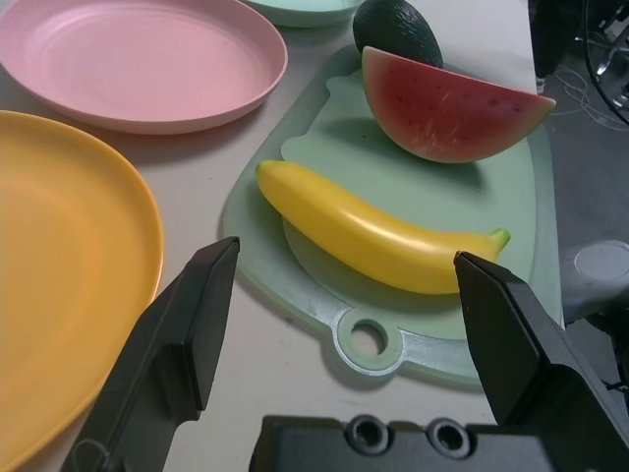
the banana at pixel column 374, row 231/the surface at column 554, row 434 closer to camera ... the surface at column 554, row 434
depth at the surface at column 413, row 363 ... 20.2cm
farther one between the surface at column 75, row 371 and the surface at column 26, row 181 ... the surface at column 26, row 181
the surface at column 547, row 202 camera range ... 31.1cm
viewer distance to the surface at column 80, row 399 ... 15.5cm
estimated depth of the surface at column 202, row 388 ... 9.1cm
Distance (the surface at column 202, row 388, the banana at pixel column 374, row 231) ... 14.1cm
